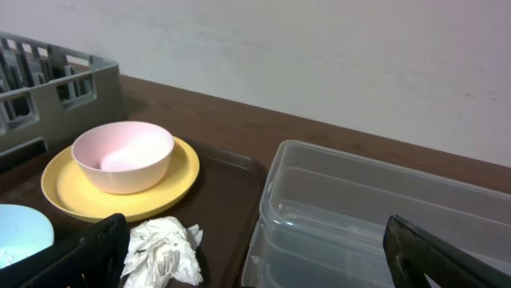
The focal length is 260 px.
Q1. In a selfie-style mirrored version of this photo, is the napkin at (x=160, y=260) on the right side?
A1. Yes

Q2. Pushing the napkin at (x=160, y=260) from its right side in the image, would it travel toward the edge or the middle of the photo?
A2. The edge

